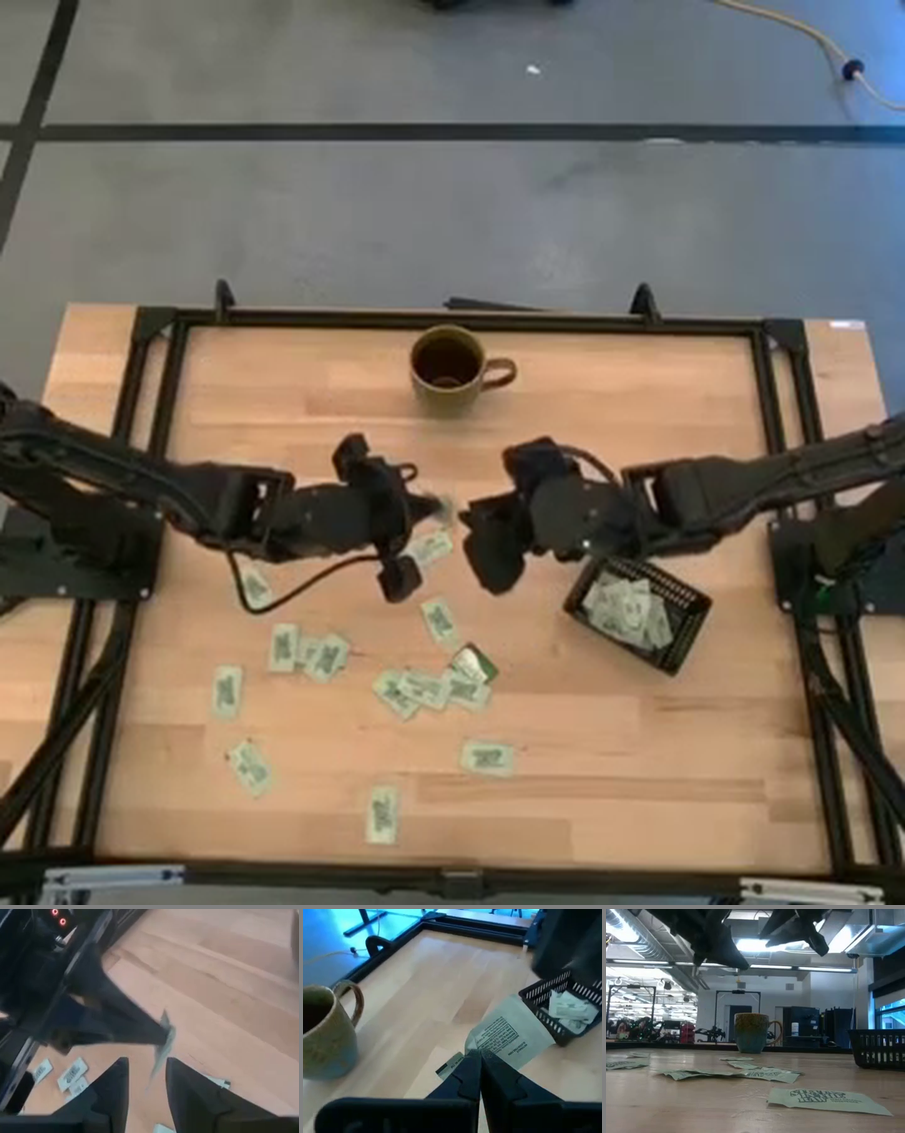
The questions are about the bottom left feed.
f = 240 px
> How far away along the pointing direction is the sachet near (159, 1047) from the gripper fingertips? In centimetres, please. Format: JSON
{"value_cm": 5.4}
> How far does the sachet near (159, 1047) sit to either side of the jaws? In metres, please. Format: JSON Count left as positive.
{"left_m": -0.013}
